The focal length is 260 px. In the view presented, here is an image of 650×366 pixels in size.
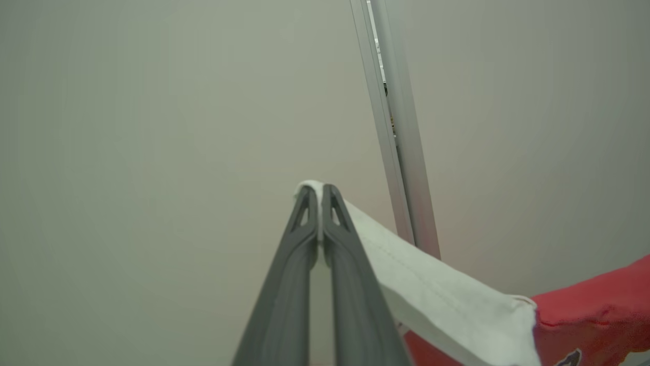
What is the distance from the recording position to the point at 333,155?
411 millimetres

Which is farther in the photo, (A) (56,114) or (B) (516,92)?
(B) (516,92)

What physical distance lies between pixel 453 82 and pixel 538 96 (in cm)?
17.4

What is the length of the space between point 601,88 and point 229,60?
0.693 metres

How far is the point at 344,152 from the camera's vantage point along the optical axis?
413 millimetres

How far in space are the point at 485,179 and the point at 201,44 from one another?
0.525 metres

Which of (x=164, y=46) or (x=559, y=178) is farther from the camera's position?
(x=559, y=178)

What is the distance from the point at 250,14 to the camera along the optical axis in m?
0.369

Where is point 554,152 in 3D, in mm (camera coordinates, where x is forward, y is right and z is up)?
(470, 442, 59)

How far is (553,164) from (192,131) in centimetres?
64.6

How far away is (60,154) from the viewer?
0.349m

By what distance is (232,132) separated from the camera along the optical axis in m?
0.384

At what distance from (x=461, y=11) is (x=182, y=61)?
45.3 centimetres

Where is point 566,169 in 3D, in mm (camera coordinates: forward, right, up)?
(479, 475, 26)

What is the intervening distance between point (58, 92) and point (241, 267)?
14.41 inches

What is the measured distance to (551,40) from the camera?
1.408ft

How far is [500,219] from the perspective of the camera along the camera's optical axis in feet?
1.556

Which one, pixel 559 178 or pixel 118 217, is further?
pixel 559 178

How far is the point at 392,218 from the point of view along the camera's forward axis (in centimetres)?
44.0

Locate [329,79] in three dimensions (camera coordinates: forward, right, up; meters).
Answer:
(0.397, 0.007, 0.165)

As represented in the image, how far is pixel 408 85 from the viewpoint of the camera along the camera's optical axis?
41.7cm
